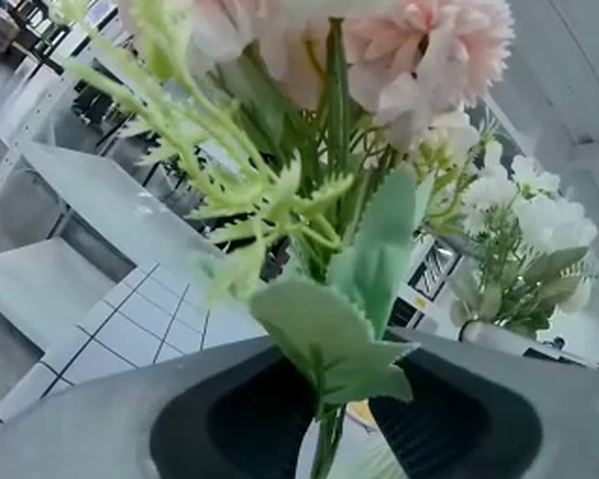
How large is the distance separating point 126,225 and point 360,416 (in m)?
0.90

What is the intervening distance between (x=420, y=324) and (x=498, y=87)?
177.2 centimetres

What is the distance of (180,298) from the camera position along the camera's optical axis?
0.47 m

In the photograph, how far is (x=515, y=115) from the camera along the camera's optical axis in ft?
5.26

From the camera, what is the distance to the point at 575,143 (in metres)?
1.66

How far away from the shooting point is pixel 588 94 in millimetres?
1231

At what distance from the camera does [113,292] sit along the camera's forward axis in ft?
1.14

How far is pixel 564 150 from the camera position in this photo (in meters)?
1.70

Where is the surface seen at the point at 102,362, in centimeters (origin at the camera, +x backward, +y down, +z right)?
(-24.5, 12.1, -18.9)

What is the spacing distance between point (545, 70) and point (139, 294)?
2.58 m

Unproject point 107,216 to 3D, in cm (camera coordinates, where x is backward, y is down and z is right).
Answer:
(-85.8, -5.8, -62.9)

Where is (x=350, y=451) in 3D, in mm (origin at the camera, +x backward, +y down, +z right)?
(-356, 302, 62)

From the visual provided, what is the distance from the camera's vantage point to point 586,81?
1165 millimetres

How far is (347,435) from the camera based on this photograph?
0.39m

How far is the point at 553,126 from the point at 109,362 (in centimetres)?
282.0

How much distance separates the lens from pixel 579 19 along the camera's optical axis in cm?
87.0
